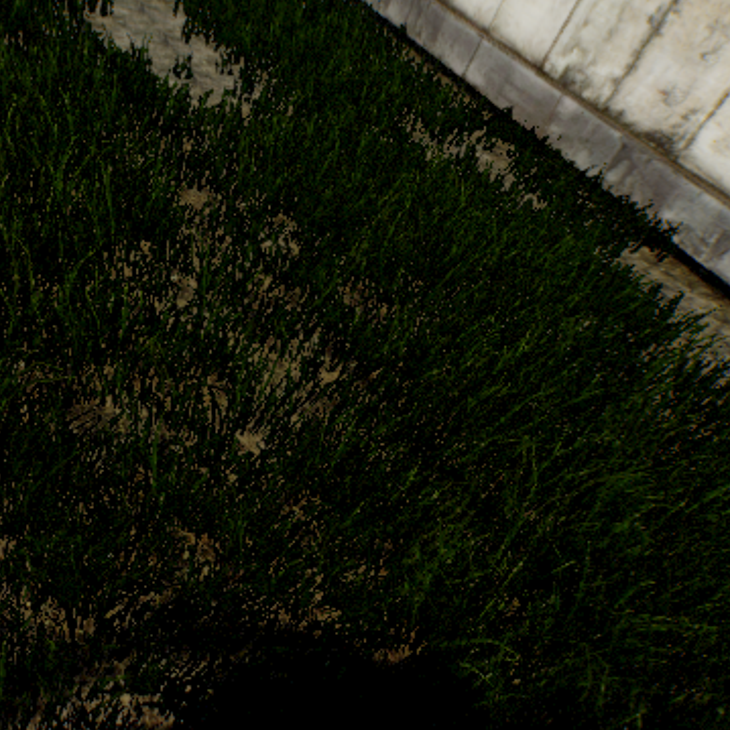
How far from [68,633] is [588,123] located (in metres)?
8.89

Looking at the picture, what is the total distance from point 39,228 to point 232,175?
244 centimetres

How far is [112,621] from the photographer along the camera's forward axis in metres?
2.38

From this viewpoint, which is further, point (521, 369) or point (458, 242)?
point (458, 242)

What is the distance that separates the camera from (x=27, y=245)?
348 centimetres

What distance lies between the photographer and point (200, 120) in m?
5.99

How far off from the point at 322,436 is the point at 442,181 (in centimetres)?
428

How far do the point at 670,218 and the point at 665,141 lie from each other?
3.02 ft

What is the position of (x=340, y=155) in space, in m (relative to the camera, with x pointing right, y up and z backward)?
(-0.29, 2.11, -6.63)

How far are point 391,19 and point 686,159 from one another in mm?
6079

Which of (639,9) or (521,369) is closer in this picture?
(521,369)

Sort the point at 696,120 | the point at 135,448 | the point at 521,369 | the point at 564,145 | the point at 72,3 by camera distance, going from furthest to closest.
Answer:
the point at 564,145
the point at 696,120
the point at 72,3
the point at 521,369
the point at 135,448

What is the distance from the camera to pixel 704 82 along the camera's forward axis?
8.11m

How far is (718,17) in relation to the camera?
7.95 m

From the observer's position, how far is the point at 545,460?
4039 mm

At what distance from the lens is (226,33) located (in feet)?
26.6

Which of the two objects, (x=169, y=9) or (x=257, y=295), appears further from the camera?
(x=169, y=9)

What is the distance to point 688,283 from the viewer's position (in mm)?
8150

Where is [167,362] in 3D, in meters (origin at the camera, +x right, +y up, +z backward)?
(-1.16, 0.01, -3.66)

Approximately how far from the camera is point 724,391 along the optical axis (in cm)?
610

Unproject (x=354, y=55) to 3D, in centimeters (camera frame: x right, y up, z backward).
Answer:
(-21, 428, -918)

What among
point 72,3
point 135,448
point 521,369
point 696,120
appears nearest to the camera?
point 135,448

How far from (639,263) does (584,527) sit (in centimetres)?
531
